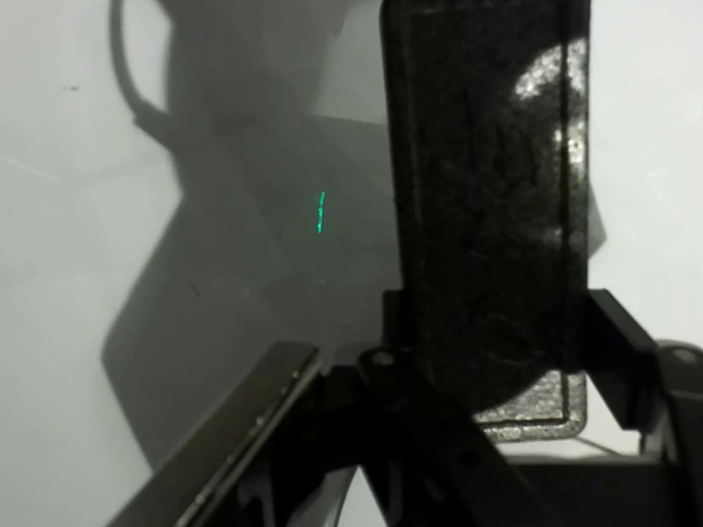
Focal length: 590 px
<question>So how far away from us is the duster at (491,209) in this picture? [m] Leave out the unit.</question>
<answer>0.149</answer>
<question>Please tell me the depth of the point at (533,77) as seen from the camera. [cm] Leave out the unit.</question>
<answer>14.0</answer>
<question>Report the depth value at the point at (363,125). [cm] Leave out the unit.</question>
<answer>25.0</answer>
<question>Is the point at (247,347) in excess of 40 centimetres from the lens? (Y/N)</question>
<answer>N.</answer>
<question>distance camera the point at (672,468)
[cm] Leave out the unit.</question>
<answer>8.7</answer>
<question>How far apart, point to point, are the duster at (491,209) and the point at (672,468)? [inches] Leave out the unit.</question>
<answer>3.1</answer>
